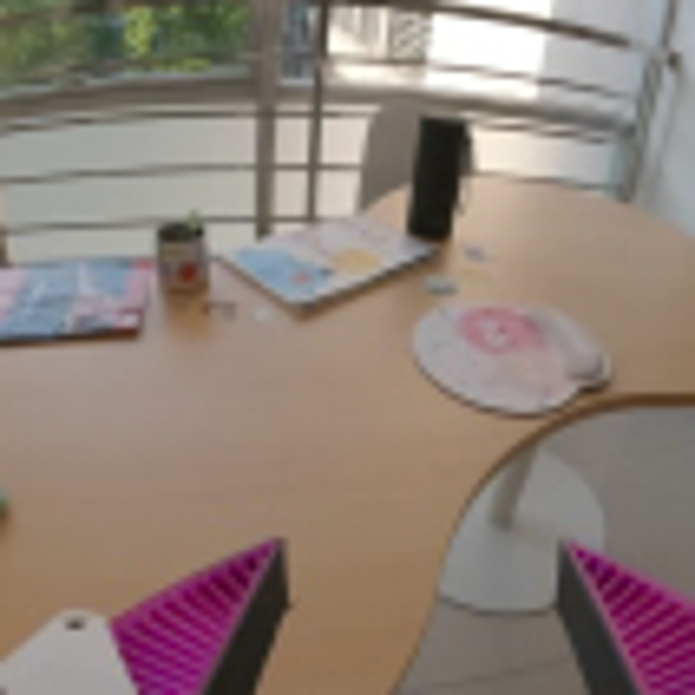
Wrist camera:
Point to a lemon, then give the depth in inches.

not visible

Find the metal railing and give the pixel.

x=278, y=81

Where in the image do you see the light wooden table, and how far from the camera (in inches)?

x=180, y=429, 22.0 inches

